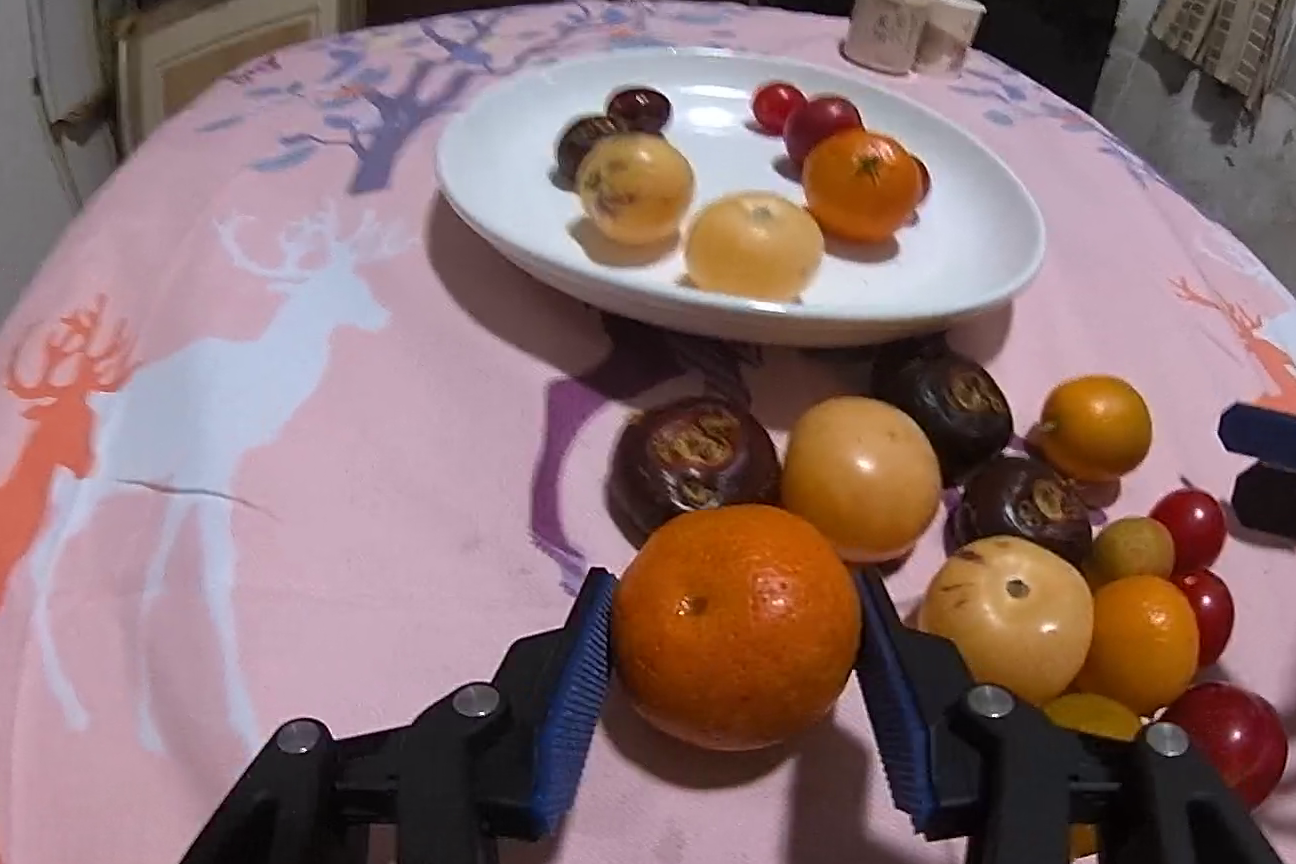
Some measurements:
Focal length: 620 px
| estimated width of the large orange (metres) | 0.044 |
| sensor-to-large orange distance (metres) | 0.095 |
